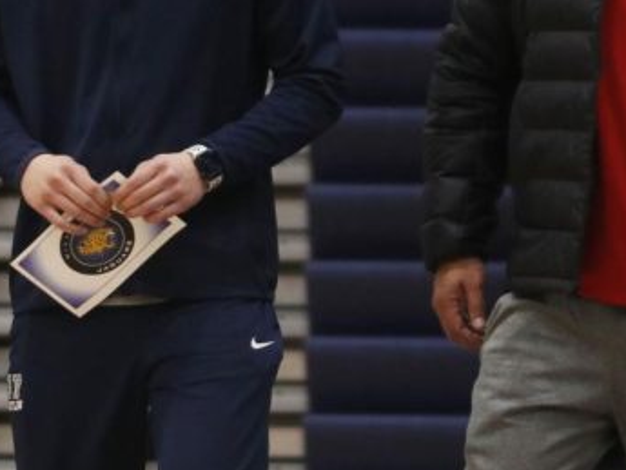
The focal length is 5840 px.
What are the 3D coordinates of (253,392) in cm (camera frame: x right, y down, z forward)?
(-11, 29, 1065)

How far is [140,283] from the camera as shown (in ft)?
35.0

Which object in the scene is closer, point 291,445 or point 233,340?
point 233,340

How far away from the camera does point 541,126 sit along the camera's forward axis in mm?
10471

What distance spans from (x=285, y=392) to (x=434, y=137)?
17.9 ft

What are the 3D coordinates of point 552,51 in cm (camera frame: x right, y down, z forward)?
(43, -33, 1045)

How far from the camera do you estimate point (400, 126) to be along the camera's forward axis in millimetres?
15952

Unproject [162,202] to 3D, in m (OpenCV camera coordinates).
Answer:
(-0.27, -0.06, 10.45)

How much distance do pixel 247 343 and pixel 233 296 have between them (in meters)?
0.11

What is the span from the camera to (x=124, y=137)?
10775mm

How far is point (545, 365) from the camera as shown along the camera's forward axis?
1056cm

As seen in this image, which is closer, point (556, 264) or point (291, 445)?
point (556, 264)

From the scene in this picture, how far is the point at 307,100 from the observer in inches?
433

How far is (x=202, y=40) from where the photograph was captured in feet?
35.6

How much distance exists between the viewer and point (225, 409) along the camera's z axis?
34.5 ft

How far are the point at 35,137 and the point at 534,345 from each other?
3.57 feet

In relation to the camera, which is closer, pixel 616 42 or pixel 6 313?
pixel 616 42

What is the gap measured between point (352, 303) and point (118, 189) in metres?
5.44

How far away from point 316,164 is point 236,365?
17.8ft

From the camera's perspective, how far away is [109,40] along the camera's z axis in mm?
10818

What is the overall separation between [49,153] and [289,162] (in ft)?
17.9
